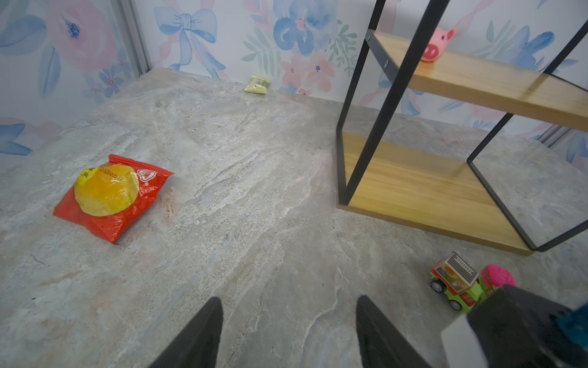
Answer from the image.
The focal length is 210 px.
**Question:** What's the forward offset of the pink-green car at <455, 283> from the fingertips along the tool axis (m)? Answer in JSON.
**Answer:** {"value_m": 0.092}

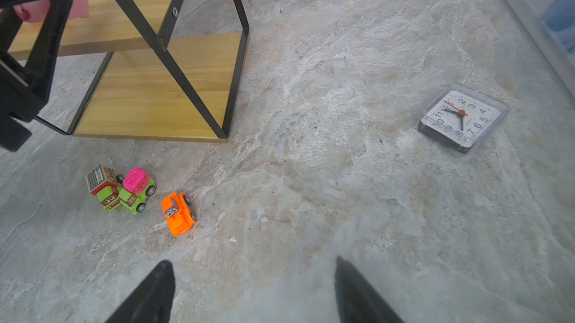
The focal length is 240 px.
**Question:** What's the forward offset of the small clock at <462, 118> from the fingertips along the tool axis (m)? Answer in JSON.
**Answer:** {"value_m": 0.171}

